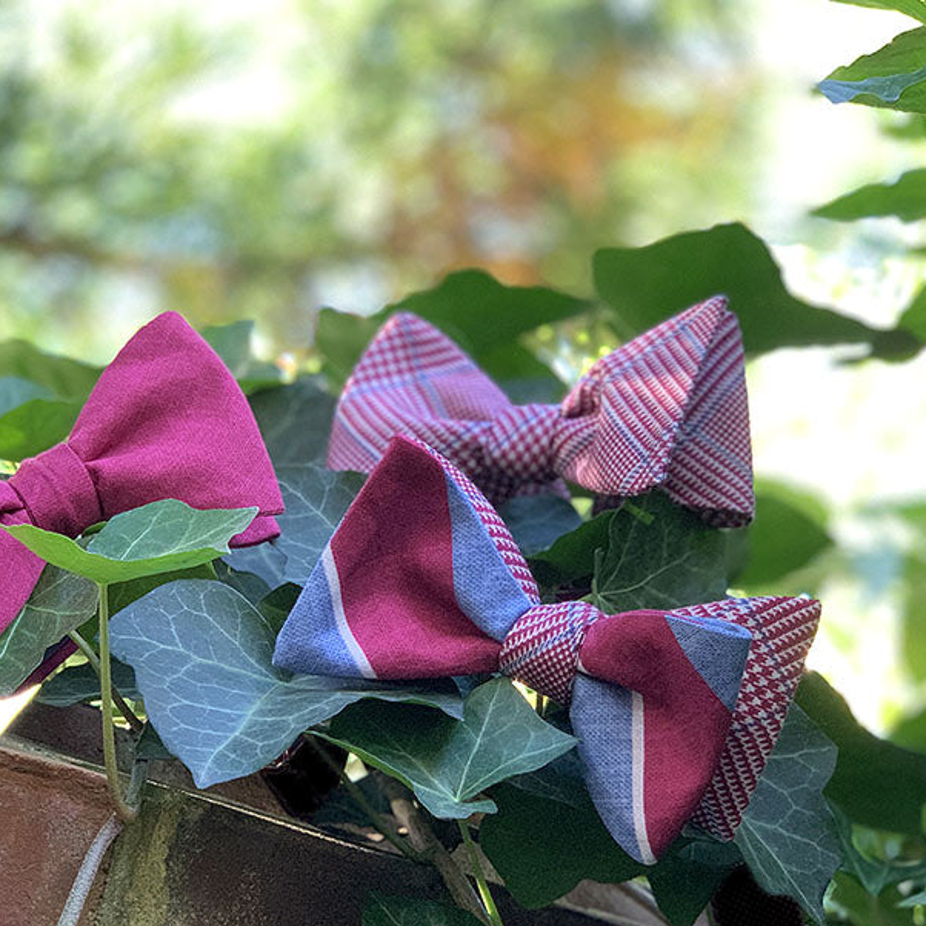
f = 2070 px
Question: Give me the depth of the red plaid bow tie at x=577, y=437. Give it in millimeters. Format: JSON
Answer: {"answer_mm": 557}

Question: At what distance from the camera does the bow tie center knot at x=548, y=646 appear? Give it in millimeters. Format: JSON
Answer: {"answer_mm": 482}

Question: Tell me the distance from the viewpoint to the checked bow tie at x=606, y=668. Give it in millimeters. Format: JSON
Answer: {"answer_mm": 473}

Question: I want to know how far the green ivy leaf at x=231, y=682 is from the bow tie center knot at x=548, y=646. Give it in millimeters. Format: JSON
Answer: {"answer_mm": 74}

